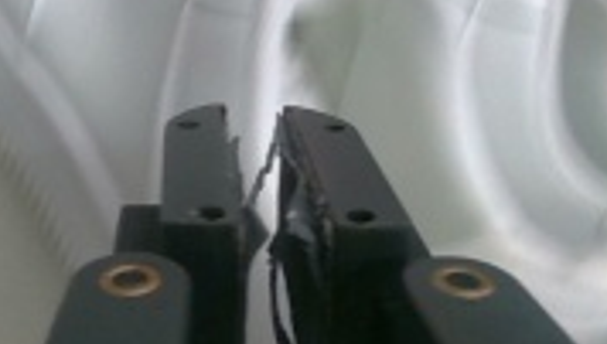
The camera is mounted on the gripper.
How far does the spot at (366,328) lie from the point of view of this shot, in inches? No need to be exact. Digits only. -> 3
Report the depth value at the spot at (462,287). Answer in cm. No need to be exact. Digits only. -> 8
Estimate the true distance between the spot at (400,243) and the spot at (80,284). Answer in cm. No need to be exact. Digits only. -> 3
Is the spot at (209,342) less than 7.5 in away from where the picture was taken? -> yes
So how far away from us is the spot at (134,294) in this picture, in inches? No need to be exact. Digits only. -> 3
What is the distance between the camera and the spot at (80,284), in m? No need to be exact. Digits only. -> 0.07
